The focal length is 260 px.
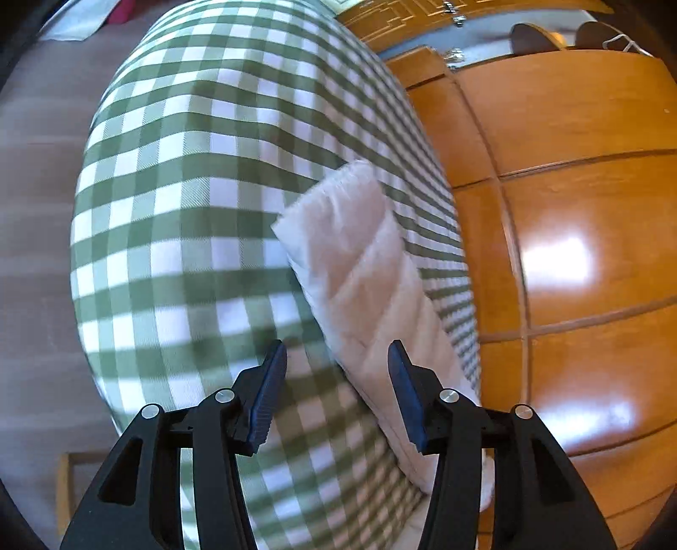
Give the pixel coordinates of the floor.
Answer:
(38, 211)

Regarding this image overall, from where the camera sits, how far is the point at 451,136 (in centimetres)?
63.2

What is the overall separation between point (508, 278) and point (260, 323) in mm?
659

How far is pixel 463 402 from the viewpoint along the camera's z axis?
0.072 metres

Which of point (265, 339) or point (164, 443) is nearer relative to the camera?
point (164, 443)

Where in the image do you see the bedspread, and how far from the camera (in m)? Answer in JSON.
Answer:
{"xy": [190, 211], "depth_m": 0.095}

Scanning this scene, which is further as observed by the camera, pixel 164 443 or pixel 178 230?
pixel 178 230

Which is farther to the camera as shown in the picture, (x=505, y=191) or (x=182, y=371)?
(x=505, y=191)

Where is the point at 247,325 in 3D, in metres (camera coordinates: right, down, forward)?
(-0.040, 0.017, 0.111)

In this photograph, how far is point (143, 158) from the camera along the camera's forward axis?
3.29 inches

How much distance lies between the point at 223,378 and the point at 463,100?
0.915 meters

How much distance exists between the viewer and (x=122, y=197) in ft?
0.263

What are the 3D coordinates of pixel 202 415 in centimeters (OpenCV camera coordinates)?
(-4.1, 3.9, 6.4)

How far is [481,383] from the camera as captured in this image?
603mm

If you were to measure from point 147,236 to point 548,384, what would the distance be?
31.61 inches

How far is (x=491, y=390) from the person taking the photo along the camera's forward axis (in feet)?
1.917

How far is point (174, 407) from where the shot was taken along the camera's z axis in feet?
0.268

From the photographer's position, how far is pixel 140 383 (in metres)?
0.077

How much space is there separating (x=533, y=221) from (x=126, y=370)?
2.513 feet
